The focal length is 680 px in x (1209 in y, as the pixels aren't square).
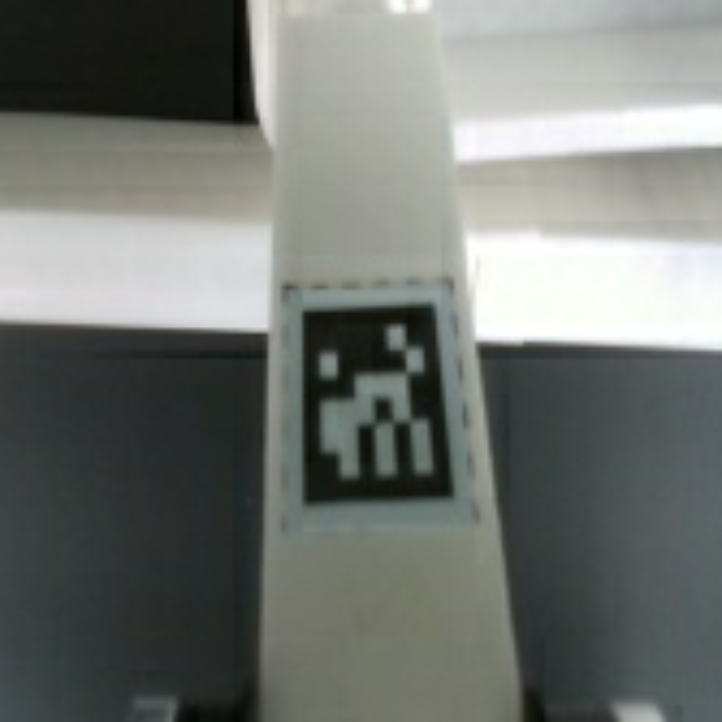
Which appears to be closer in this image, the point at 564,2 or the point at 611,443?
the point at 564,2

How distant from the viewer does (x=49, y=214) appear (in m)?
0.18

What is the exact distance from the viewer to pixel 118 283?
18.3cm

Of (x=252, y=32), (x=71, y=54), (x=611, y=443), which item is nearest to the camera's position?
(x=252, y=32)

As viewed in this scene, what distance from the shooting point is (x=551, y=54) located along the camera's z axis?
7.63 inches

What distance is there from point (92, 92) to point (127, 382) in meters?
0.06

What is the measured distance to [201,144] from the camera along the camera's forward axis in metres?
0.19

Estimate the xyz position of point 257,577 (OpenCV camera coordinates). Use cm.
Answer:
(-4.2, 4.9, 27.1)

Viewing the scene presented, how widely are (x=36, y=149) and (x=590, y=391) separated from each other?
0.596ft

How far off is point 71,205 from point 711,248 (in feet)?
0.56

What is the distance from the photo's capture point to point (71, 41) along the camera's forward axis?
19.1 cm

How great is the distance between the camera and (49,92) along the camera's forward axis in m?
0.20

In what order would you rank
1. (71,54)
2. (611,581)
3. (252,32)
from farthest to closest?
(611,581), (71,54), (252,32)

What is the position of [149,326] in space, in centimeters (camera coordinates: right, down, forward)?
(-5.9, -0.5, 18.8)

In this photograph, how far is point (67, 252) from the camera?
18.0 centimetres

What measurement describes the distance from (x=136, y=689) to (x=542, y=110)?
0.719 ft

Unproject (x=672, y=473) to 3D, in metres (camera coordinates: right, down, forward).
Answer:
(0.115, 0.024, 0.256)

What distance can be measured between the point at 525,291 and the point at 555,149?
0.89 inches

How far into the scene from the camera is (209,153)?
0.626 ft

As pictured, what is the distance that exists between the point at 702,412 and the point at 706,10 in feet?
0.29

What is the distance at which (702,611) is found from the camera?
0.28 metres

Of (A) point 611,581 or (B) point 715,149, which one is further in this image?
(A) point 611,581

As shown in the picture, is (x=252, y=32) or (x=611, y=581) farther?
(x=611, y=581)
